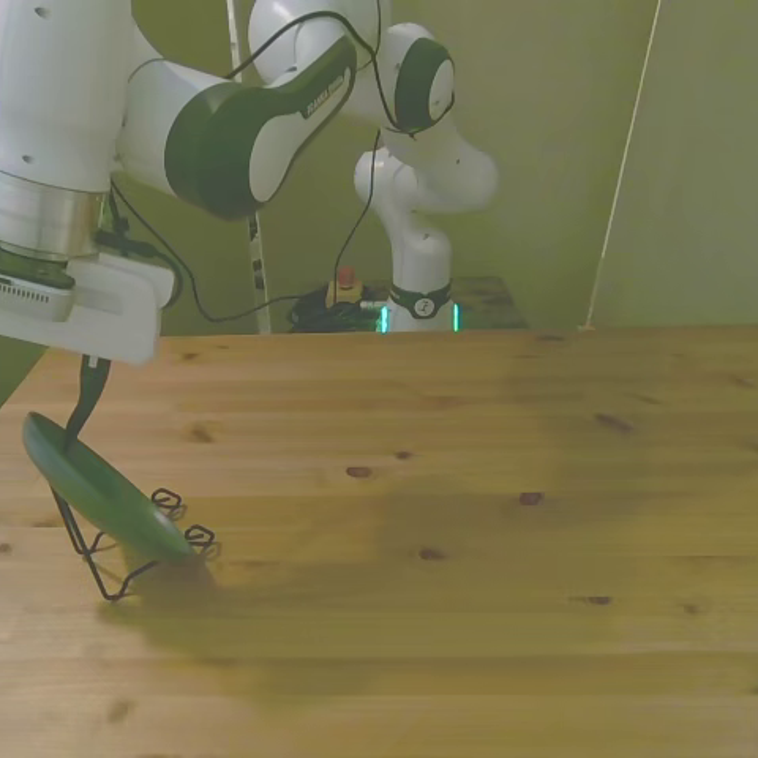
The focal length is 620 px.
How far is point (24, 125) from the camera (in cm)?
39.1
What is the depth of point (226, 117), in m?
0.420
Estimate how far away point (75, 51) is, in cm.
37.9
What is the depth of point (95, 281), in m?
0.458
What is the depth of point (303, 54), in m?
0.525
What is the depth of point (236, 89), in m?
0.429
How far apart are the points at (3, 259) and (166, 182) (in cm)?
12.8
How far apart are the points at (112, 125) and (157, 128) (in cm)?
3.1
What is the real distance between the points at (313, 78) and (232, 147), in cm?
12.4
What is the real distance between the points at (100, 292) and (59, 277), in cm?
3.1
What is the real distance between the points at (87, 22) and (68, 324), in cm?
20.5
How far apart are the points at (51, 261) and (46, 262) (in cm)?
0.4
